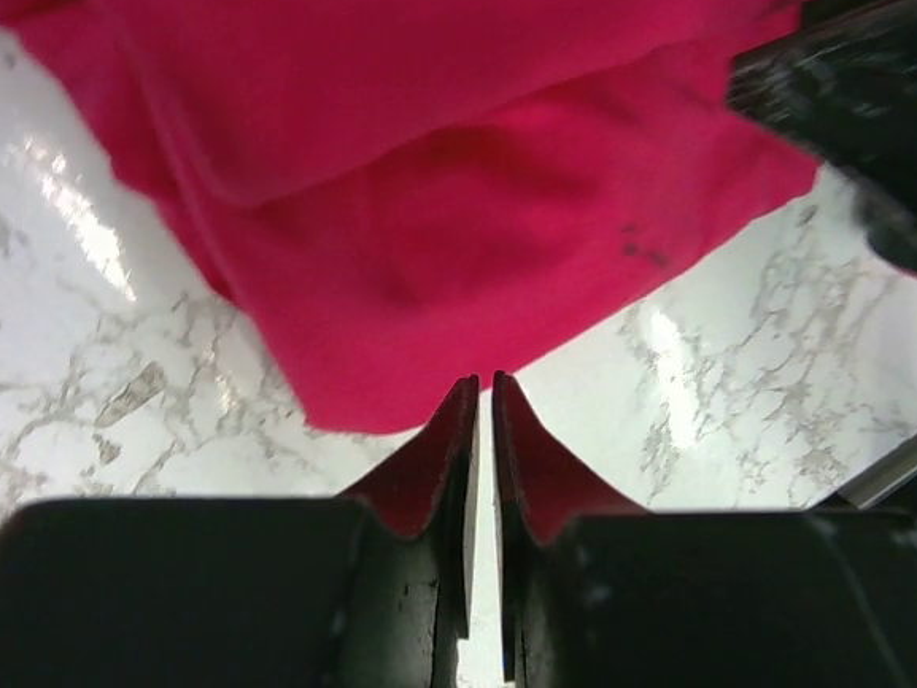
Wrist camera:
how far from the red cloth seen at (356,80) are the gripper tips right now
Tell me briefly. Measured from the fingertips, the red cloth seen at (356,80) is 2.9in away.
